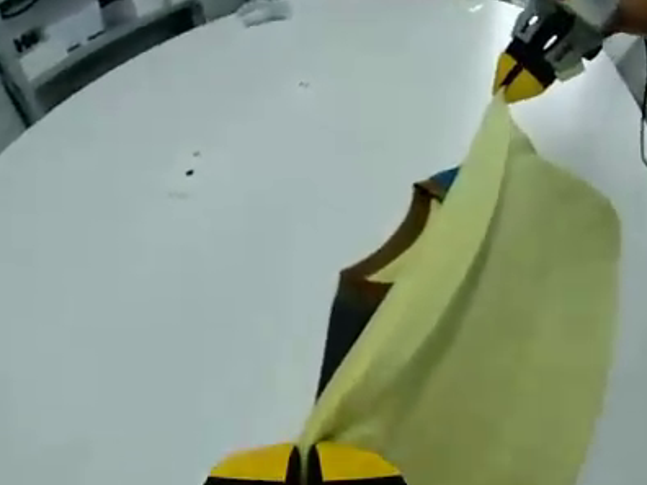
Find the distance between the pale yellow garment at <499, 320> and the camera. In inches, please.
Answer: 7.7 inches
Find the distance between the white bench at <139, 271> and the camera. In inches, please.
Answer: 10.2 inches
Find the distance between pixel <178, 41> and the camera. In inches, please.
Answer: 29.2 inches
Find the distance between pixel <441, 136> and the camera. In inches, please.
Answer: 14.4 inches
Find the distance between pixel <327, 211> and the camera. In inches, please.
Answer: 11.4 inches
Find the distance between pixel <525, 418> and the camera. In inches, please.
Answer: 6.2 inches
